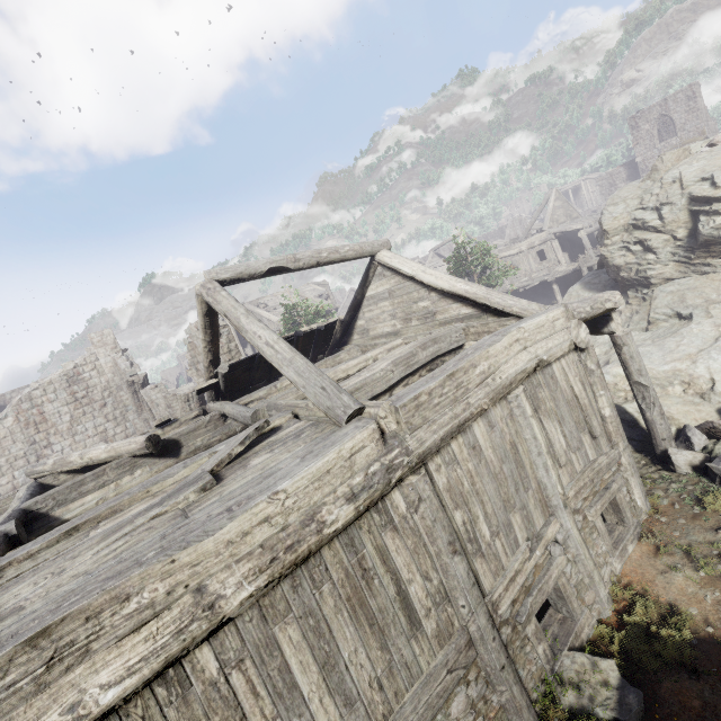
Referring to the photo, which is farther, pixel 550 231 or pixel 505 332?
pixel 550 231

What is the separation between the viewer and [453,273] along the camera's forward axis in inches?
934

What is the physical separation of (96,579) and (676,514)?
9724 mm

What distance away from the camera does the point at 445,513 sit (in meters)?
4.59

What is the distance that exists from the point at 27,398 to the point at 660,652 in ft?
92.7

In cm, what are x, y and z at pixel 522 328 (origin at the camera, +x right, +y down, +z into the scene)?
(272, -54, 606)

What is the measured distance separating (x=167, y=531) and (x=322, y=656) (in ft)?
6.63

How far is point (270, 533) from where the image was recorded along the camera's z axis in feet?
11.5

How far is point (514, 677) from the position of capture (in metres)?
4.78

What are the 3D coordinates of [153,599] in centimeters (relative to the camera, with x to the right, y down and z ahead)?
(-169, 196, 296)

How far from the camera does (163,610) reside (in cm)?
298

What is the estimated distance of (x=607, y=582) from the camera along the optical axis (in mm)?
6461

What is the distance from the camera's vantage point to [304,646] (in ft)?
11.7

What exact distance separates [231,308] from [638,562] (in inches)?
357

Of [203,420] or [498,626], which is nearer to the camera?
[498,626]

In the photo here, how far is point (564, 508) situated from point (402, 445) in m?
3.47

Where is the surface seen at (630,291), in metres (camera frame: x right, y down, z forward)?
(10.78, -2.77, 14.41)

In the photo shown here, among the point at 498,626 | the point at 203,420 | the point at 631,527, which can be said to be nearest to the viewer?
the point at 498,626

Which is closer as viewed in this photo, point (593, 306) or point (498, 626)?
point (498, 626)

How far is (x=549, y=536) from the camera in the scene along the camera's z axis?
5754 millimetres

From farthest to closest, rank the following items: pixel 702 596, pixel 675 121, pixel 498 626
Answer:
pixel 675 121 → pixel 702 596 → pixel 498 626

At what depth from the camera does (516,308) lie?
7.18 meters

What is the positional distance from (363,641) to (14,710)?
285cm
